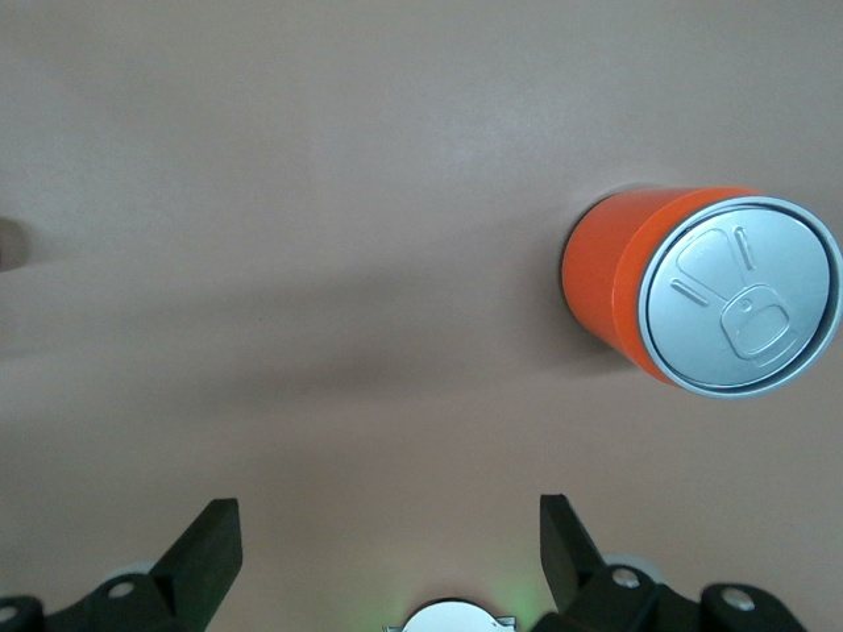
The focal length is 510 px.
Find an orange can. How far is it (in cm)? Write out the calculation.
Pixel: (709, 286)
Edge pixels: (702, 188), (702, 393)
Apparent span = 393 - 188 = 205 px
Physical span: about 16.7 cm
Distance from the camera = focal length * physical span / apparent span = 510 * 16.7 / 205 = 41.5 cm
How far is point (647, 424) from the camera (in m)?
0.644
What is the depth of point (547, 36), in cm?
53.8
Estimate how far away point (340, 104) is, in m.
0.555
